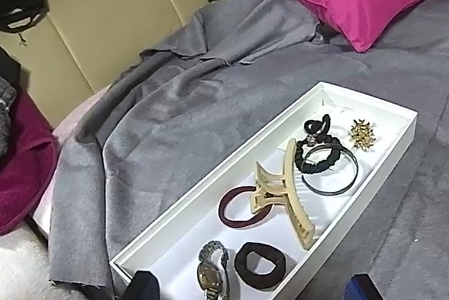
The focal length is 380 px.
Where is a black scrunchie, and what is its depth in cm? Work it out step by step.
Pixel: (259, 266)
Edge pixels: (249, 286), (271, 246)
Size in pixels = sqrt((271 - 249)**2 + (286 - 246)**2) = 46 px
Real size ~ 4.2 cm
Distance = focal length * real size / size in pixels = 380 * 4.2 / 46 = 34.7 cm
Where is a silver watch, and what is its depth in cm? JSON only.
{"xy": [211, 283], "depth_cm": 31.2}
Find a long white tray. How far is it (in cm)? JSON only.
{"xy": [388, 164], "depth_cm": 37.0}
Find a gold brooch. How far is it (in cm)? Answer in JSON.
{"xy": [364, 134], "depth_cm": 42.7}
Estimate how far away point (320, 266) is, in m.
0.316
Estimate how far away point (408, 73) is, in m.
0.555
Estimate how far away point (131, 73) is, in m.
0.618
